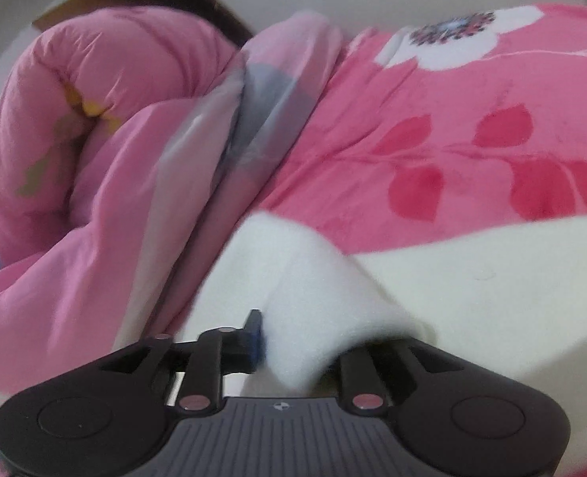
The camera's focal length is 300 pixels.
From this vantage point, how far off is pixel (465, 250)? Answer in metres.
0.113 metres

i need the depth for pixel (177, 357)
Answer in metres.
0.082 metres

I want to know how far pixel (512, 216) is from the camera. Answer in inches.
4.5 inches

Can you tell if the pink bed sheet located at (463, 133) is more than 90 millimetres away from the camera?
yes

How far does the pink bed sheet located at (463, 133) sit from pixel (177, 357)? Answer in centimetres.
19.9 centimetres

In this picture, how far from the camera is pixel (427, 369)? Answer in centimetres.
7.4 centimetres

